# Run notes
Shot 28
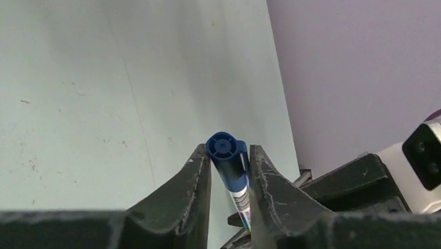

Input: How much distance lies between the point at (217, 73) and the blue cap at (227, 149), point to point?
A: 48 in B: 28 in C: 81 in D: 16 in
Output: D
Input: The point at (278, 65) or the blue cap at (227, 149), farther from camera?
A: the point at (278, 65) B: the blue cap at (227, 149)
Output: A
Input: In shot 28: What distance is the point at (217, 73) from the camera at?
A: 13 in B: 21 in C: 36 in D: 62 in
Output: B
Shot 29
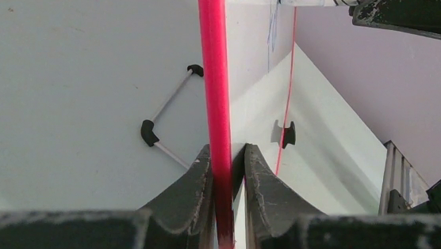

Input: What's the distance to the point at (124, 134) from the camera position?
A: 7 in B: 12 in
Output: B
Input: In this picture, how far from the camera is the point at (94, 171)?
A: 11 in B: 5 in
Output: A
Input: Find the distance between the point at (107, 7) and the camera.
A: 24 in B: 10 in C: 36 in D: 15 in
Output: D
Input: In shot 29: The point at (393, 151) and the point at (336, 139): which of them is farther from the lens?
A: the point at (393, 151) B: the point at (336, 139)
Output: A
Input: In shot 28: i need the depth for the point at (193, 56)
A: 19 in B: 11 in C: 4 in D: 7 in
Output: A
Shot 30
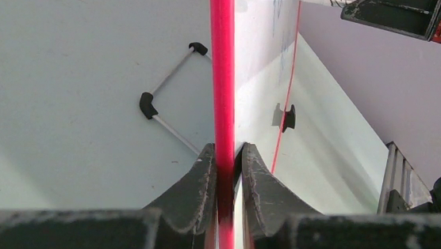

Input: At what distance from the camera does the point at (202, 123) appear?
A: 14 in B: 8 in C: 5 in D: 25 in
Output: A
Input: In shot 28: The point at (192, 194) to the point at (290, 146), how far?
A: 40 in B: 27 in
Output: B
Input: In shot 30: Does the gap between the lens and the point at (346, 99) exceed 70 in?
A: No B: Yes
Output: A
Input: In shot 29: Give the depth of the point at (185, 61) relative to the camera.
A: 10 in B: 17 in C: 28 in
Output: B
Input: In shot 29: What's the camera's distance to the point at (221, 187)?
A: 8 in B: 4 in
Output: B
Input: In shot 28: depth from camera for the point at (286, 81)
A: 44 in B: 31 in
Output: B
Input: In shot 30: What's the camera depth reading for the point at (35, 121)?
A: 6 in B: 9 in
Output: B
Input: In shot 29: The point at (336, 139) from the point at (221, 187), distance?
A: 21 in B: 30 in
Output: A
